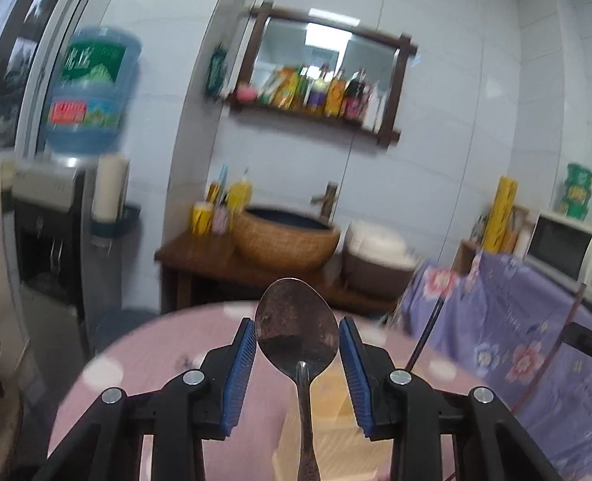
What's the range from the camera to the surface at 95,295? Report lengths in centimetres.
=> 72.5 centimetres
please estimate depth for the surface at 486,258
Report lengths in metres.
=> 1.050 metres
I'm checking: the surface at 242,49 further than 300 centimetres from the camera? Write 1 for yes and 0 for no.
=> 0
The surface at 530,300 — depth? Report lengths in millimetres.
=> 735 millimetres
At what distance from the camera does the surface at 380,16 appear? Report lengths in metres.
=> 0.996 metres
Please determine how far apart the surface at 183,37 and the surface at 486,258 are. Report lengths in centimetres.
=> 145.9 centimetres
